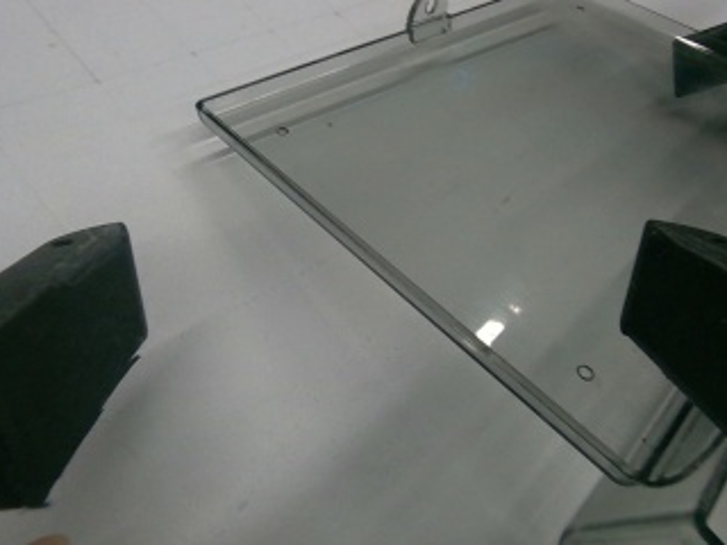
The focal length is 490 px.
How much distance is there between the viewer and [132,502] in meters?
0.091

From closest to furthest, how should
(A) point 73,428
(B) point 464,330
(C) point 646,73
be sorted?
(A) point 73,428 → (B) point 464,330 → (C) point 646,73

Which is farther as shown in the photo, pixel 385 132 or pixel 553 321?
pixel 385 132

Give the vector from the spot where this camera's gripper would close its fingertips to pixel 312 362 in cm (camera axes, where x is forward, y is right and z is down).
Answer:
(0.8, -1.6, 2.6)

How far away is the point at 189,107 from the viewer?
0.144 metres

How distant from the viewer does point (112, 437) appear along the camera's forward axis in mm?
96

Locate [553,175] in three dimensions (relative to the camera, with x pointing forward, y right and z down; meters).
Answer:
(0.174, 0.067, -0.034)

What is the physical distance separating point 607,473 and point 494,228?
7.5cm

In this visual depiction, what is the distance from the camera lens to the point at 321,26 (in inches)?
7.10

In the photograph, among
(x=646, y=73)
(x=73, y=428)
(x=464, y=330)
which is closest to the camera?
(x=73, y=428)

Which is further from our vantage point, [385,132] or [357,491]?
[385,132]

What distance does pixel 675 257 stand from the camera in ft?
0.241

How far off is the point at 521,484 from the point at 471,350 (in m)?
0.033

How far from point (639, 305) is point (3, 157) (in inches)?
5.64

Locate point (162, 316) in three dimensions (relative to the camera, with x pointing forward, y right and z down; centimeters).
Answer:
(11.1, -4.5, 1.0)

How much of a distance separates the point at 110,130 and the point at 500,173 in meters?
0.120

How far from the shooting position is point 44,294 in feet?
0.199

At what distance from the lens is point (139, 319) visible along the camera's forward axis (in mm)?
81

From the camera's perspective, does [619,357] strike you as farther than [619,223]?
No

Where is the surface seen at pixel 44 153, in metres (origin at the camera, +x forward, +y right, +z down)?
(0.123, -0.081, -0.030)

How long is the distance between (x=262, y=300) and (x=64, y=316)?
0.057 m

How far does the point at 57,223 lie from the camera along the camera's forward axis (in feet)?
0.377

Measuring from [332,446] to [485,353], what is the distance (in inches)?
1.86

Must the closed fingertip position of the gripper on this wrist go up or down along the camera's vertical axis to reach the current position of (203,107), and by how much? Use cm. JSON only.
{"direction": "up", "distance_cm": 4.3}

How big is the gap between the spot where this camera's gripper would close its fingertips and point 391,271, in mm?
27

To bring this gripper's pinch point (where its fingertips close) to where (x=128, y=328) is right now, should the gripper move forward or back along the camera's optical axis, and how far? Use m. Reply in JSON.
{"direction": "back", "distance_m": 0.030}

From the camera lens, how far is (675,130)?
21.0cm
